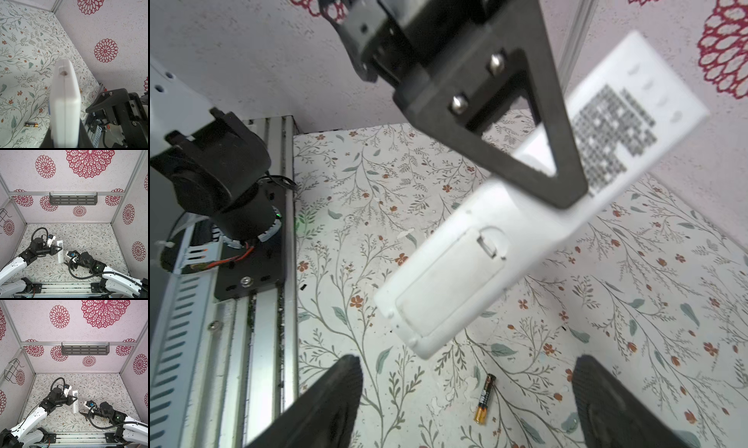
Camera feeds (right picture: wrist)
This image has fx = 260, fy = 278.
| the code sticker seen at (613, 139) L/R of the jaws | right |
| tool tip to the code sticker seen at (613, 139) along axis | 5.4 cm |
